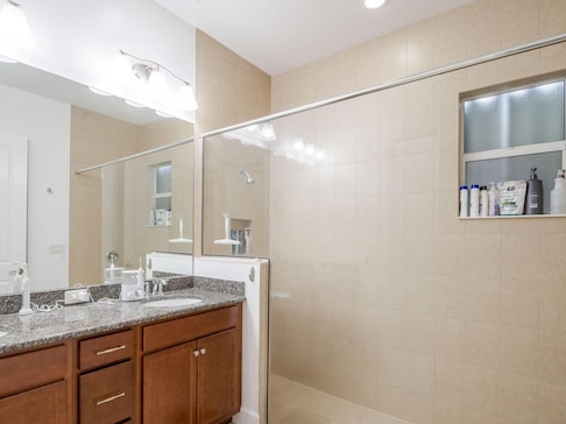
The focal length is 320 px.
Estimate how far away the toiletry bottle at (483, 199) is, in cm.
200.6
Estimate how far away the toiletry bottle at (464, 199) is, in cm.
205.9
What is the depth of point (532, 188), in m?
1.876
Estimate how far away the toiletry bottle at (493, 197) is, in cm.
198.4
